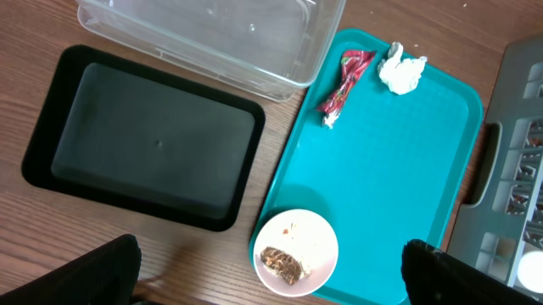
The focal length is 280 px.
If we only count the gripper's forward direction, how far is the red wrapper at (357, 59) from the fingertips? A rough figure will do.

Depth-wise, along the approach, the red wrapper at (357, 59) lies in front of the fingers by 15 in.

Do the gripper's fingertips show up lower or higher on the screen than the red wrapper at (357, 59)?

The gripper's fingertips are lower in the photo.

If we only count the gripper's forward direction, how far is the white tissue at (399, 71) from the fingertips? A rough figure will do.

Depth-wise, along the approach, the white tissue at (399, 71) lies in front of the fingers by 14 in.

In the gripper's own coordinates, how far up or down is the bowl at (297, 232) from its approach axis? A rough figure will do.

The gripper's vertical error to the bowl at (297, 232), expressed in its own frame, is 8 in down.

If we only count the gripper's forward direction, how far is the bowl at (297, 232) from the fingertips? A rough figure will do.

Depth-wise, along the approach, the bowl at (297, 232) lies in front of the fingers by 10 in.

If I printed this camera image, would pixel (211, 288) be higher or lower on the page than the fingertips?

In the camera image, pixel (211, 288) appears lower than the fingertips.

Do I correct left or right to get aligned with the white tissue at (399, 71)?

Relative to the end effector, the white tissue at (399, 71) falls on the right.

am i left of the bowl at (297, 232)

Yes

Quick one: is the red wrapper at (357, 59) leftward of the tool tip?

No

